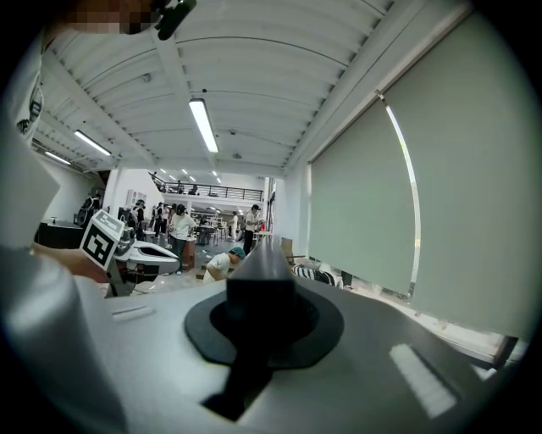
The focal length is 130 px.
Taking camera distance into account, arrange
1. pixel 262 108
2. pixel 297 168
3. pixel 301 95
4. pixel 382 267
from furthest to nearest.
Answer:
pixel 297 168
pixel 262 108
pixel 301 95
pixel 382 267

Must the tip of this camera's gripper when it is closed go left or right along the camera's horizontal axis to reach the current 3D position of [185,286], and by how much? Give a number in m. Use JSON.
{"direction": "left", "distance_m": 1.564}

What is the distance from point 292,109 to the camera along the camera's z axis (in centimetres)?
160.4

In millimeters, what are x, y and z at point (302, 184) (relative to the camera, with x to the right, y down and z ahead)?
(633, -563, 2470)

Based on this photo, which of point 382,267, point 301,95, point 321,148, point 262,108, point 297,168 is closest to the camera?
point 382,267

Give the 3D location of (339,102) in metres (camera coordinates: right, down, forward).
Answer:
(0.843, -1.365, 1.178)

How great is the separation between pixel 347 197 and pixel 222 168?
3.15m

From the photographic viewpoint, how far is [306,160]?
245.9 centimetres

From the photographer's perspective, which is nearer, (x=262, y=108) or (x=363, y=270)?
(x=363, y=270)

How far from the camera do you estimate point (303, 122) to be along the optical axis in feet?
6.03

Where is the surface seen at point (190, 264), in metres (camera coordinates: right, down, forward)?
(-2.014, 1.317, 2.810)

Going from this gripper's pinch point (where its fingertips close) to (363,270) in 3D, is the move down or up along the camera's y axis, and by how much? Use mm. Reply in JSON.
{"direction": "down", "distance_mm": 528}

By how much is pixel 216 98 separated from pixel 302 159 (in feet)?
6.23

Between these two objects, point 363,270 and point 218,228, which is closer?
point 363,270

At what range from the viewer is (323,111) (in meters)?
1.45

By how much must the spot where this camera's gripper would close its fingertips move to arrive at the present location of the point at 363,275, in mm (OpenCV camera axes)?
(936, 570, 939)

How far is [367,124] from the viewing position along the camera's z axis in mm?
1055

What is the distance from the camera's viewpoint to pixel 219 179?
4646 mm

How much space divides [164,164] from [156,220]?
9.373 feet

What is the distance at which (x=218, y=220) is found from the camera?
4629mm

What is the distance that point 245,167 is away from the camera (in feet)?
11.14

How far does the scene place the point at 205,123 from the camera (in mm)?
1535

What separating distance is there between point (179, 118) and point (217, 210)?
3409 millimetres

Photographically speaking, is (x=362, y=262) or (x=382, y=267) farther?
(x=362, y=262)

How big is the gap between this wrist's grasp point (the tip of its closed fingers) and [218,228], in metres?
4.76

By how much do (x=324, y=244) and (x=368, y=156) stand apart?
1.31m

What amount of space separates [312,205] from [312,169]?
756 mm
